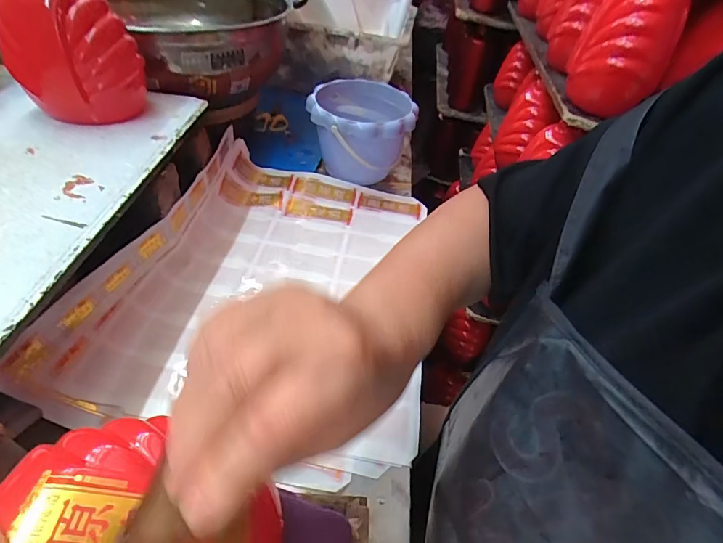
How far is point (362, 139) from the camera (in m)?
0.601
